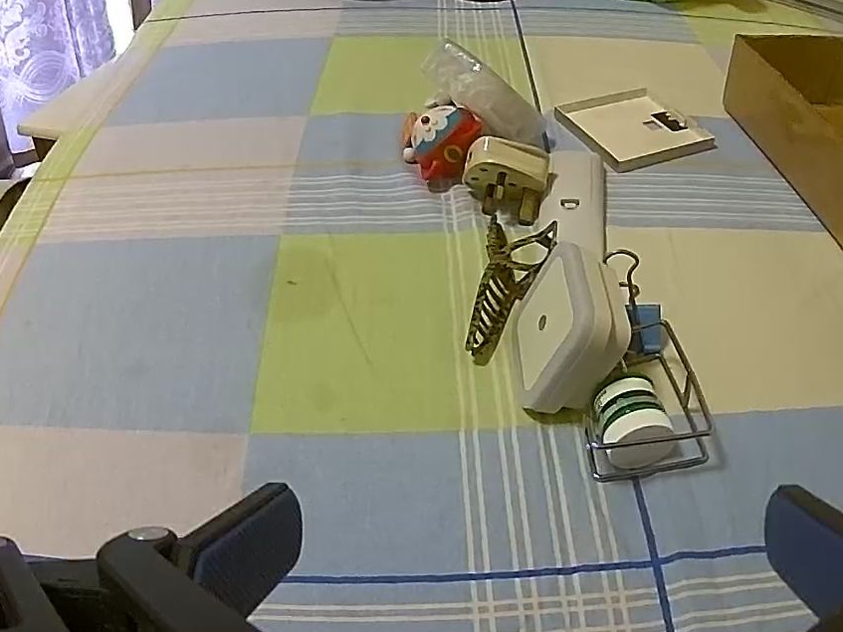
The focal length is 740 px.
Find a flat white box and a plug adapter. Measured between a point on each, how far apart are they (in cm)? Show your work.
Flat white box: at (633, 129), depth ≈ 53.0 cm
Plug adapter: at (504, 172), depth ≈ 43.2 cm
Offset in the image plane ≈ 10.4 cm
Depth offset = 53.0 - 43.2 = 9.8 cm
Total distance = √(offset in the image plane² + depth offset²) = √(10.4² + 9.8²) = 14.3 cm
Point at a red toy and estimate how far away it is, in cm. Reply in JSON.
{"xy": [442, 137], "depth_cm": 44.6}
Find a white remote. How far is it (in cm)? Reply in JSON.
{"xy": [583, 202], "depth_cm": 43.9}
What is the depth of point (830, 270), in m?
0.429
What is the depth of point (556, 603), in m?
0.273
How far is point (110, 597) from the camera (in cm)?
8.0
